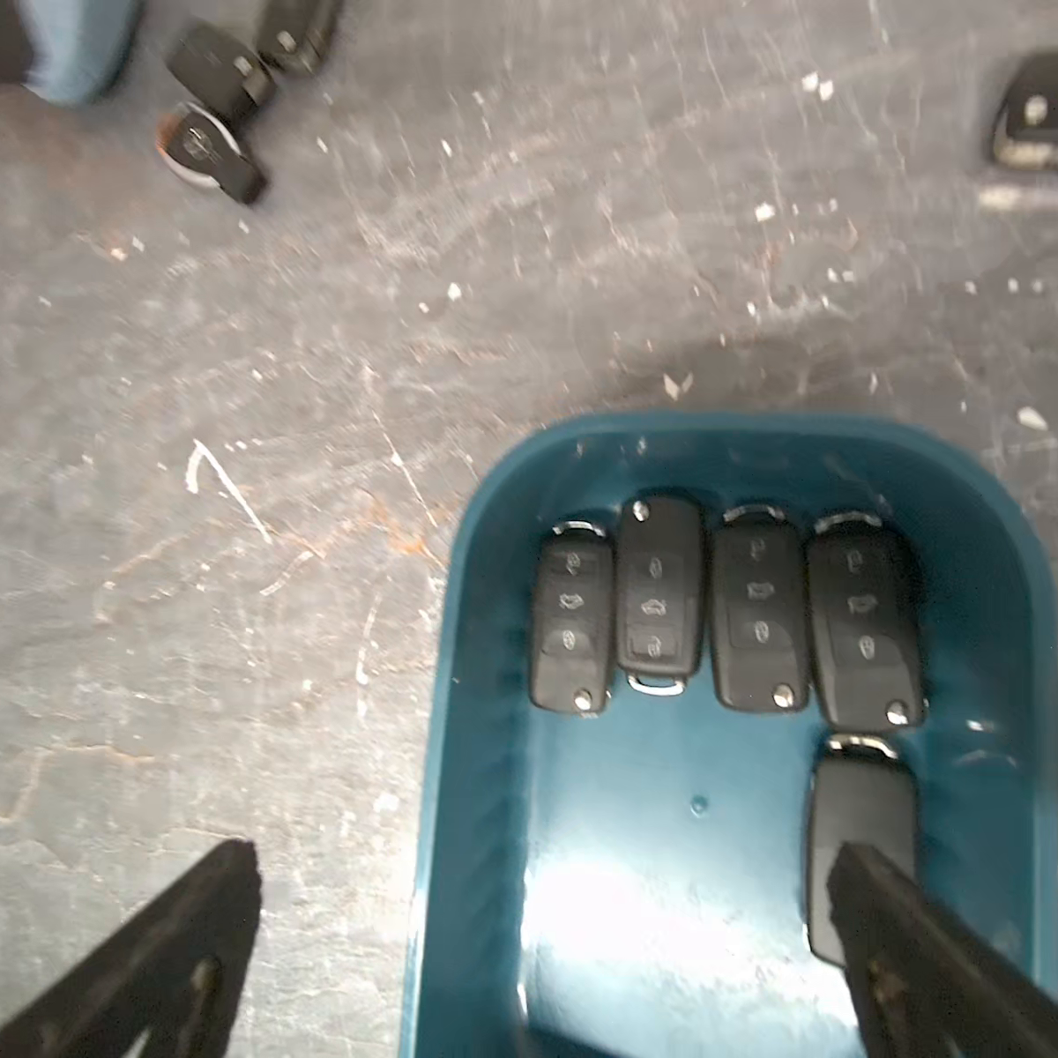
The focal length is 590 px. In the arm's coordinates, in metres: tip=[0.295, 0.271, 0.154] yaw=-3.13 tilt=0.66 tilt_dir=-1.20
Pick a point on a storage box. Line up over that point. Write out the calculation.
Storage box: at (461, 640)
Where the gripper would land: (653, 727)
Gap right in the image ≈ -0.056 m
Gap up in the image ≈ 0.032 m
Image right, in the arm's axes = (cos(yaw), sin(yaw)) = (cos(-3.13), sin(-3.13)) = (-1.000, -0.012)
Image up, in the arm's axes = (-sin(yaw), cos(yaw)) = (0.012, -1.000)
Move = gap right × image right + gap up × image up = -0.056 × (-1.000, -0.012) + 0.032 × (0.012, -1.000) = (0.056, -0.031) m
New position = tip + move = (0.295, 0.271) + (0.056, -0.031) = (0.351, 0.240) m
Distance to move = √(0.056² + (-0.031)²) = 0.064 m
Lined up before moving (within 0.02 m)? 0.064 ≥ 0.02, so no
